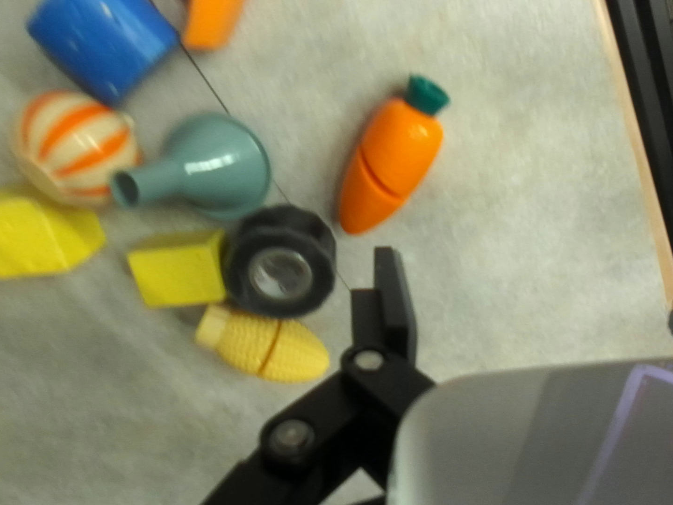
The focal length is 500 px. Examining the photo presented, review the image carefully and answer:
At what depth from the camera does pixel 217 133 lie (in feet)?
0.756

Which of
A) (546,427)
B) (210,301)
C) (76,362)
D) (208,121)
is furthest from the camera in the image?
(76,362)

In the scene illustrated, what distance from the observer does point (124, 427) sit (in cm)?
35.2

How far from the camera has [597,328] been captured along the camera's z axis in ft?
0.999

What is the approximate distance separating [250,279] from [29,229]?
0.104m

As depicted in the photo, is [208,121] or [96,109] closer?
[96,109]

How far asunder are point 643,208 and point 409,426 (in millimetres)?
247

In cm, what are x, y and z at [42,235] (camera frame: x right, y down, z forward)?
(-13.8, -0.8, 24.3)

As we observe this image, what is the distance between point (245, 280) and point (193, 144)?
69 millimetres

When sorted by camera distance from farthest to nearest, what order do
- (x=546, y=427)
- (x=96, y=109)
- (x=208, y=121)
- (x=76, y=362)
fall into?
(x=76, y=362), (x=208, y=121), (x=96, y=109), (x=546, y=427)

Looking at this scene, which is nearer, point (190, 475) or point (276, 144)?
point (276, 144)

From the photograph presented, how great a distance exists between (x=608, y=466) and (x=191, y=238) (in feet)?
0.729

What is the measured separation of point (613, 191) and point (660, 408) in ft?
0.712

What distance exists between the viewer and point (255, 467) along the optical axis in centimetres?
9.4

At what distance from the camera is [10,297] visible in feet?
0.972

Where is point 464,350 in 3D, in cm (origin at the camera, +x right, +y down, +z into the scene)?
(8.1, 6.2, 31.5)

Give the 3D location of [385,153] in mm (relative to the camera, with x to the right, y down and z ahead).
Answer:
(21, -43, 218)

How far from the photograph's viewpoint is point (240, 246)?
0.244 metres

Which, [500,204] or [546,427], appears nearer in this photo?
[546,427]

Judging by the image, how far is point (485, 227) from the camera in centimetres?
27.0

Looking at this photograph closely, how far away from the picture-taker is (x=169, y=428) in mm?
352

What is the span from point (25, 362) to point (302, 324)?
0.176m

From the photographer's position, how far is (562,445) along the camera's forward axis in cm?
6.8
